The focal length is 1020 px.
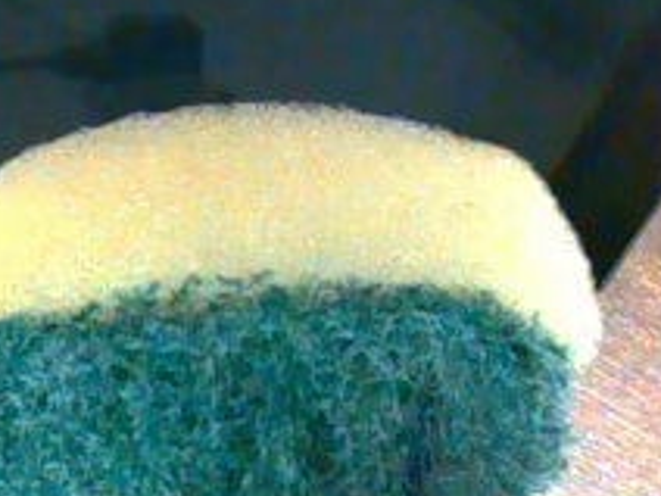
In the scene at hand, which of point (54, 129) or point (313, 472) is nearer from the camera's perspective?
point (313, 472)

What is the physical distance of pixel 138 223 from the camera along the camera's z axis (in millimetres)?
69

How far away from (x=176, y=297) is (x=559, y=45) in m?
0.198

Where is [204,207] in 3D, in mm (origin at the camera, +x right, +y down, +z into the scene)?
(-9, -3, 69)

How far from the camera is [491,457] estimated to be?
0.250ft

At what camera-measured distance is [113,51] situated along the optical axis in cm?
22.7

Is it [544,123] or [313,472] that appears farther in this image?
[544,123]

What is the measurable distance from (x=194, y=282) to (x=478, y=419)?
2.4cm

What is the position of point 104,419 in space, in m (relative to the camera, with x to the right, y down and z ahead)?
(-0.015, 0.011, 0.067)

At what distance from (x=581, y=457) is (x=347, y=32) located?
0.406 feet

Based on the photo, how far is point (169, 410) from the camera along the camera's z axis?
0.066 m

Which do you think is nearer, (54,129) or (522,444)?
(522,444)

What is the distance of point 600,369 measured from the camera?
0.867 ft

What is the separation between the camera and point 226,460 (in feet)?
0.222

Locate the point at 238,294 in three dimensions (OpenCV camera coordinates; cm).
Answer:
(-0.6, 0.3, 6.4)

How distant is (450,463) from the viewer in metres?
0.076

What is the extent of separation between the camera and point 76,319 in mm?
64

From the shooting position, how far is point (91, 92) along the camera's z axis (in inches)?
8.94

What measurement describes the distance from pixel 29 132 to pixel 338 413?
0.176 metres
